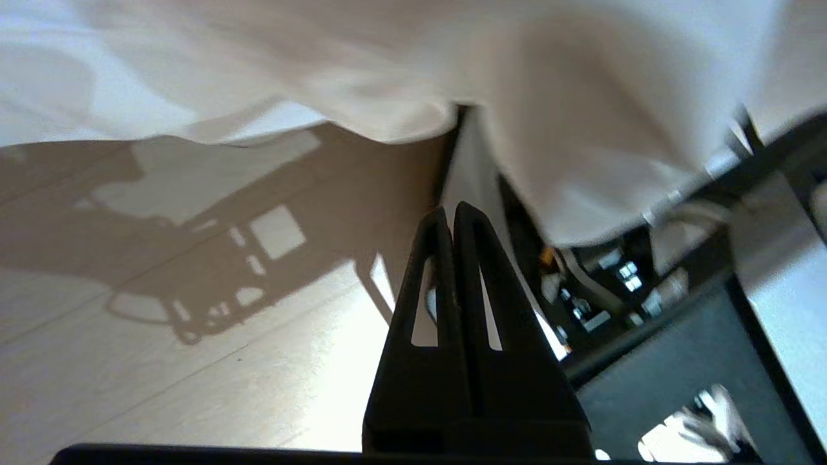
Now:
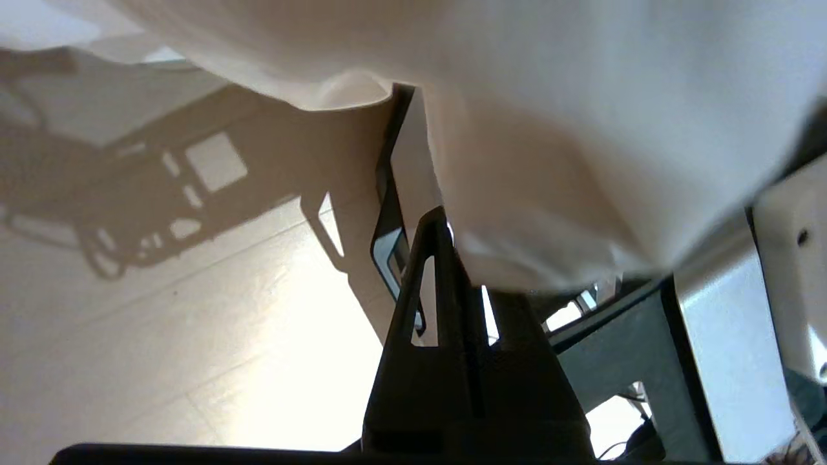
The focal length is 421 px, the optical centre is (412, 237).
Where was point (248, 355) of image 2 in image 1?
[308, 421]
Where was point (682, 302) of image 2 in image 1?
[753, 301]
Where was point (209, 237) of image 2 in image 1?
[271, 303]
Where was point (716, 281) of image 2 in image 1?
[785, 274]
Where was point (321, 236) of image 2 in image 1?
[374, 295]
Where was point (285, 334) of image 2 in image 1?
[343, 397]
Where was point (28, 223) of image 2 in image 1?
[116, 298]
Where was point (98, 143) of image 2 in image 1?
[177, 222]
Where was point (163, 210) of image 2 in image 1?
[228, 281]
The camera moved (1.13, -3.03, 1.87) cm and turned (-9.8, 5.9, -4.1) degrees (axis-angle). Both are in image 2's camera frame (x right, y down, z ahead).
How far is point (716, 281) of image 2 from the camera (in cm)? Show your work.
Match in image 1: (785, 274)
Lens distortion: small
Corrected for the turn = (785, 274) rotated by (9.8, -5.9, 4.1) degrees = (712, 225)
Shift in y = 225 - 281 = -56 px
Pixels from centre = 225 - 237 = -12 px
Depth = (focal length · move down - pixels from centre · move ahead) / shift = (421 · (-3.03) - (-12) · 1.87) / (-56) = (-1275.63 - (-22.44)) / (-56) = -1253.19 / (-56) = 22.4 cm
